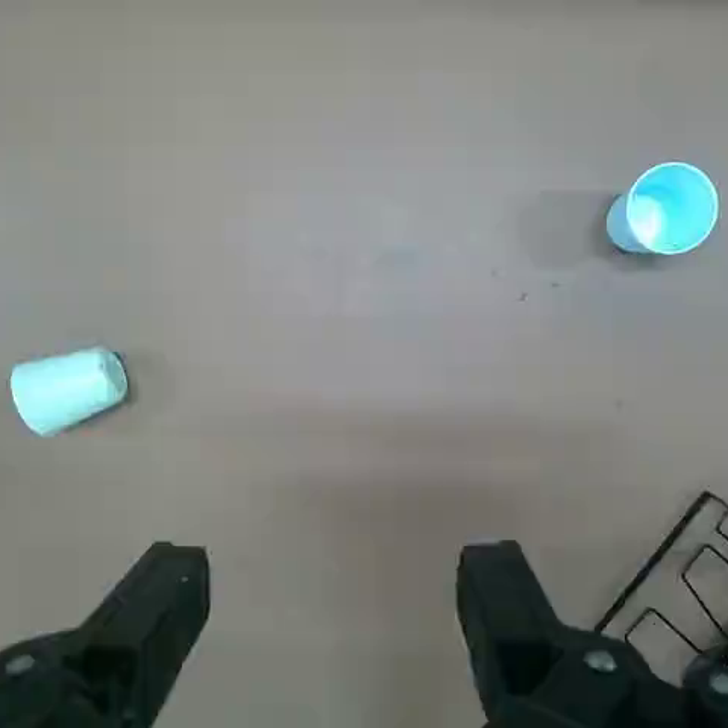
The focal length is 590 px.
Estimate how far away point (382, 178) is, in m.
0.583
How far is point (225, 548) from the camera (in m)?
0.624
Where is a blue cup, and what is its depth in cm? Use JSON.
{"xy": [61, 390], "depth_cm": 55.4}
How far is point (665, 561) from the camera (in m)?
0.604
